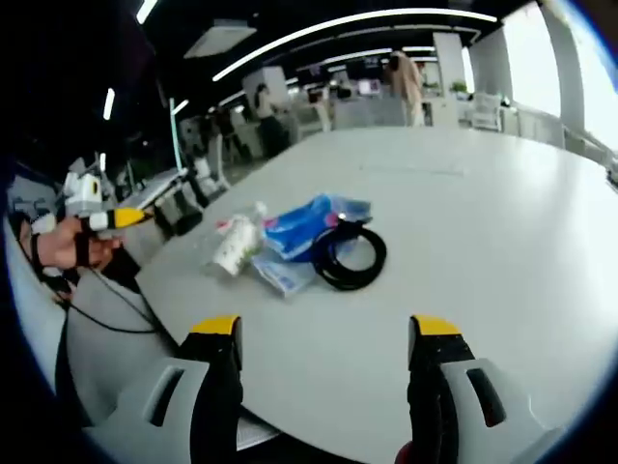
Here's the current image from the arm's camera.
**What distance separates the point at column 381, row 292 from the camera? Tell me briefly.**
233 millimeters or so.

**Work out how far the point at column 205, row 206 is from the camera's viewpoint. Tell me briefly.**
Roughly 727 millimeters from the viewpoint.

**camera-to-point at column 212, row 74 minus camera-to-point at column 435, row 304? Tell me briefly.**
By about 2944 millimeters.

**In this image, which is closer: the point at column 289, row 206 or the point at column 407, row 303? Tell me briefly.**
The point at column 407, row 303 is closest.

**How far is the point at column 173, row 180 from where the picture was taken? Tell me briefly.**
It's about 487 millimeters away.

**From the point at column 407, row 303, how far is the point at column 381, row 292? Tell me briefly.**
Close to 36 millimeters.

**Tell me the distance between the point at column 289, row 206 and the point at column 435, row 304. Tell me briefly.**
~358 millimeters

